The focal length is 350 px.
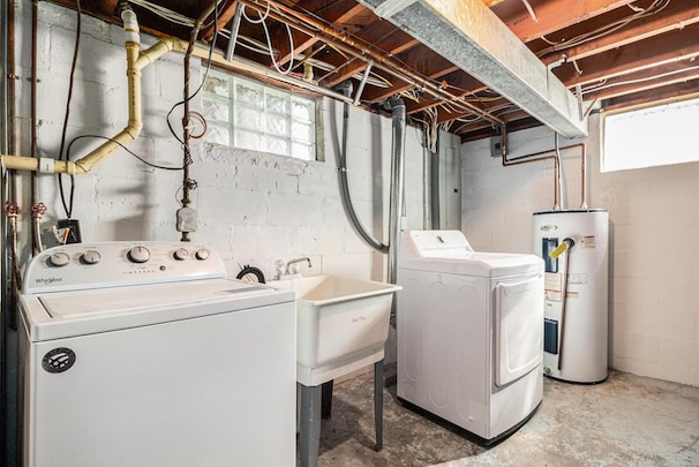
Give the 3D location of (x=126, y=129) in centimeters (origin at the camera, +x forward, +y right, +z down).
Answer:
(152, -98, -45)

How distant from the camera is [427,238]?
2.35 m

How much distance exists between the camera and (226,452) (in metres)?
1.09

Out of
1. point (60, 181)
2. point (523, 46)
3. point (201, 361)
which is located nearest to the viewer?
point (201, 361)

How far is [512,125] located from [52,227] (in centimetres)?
343

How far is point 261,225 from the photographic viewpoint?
6.91 feet

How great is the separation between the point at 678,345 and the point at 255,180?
3187 mm

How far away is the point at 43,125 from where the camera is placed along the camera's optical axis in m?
1.48

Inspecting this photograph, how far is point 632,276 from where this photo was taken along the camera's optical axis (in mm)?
2657

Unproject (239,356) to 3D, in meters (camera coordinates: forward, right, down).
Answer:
(1.10, -0.35, 0.39)

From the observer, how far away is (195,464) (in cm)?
103

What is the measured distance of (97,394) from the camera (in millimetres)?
871

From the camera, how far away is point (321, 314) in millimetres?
1464

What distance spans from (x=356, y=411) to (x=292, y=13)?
2.26 meters

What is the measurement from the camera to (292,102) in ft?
7.84

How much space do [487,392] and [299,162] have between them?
176cm

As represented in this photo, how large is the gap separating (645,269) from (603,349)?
69 cm

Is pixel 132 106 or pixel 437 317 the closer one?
pixel 132 106

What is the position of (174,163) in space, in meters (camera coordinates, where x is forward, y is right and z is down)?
(1.80, -0.91, -0.37)

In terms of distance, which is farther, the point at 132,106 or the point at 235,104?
the point at 235,104

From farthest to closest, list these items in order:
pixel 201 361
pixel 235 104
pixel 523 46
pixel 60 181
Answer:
pixel 235 104, pixel 523 46, pixel 60 181, pixel 201 361

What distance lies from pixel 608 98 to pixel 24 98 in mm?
3670
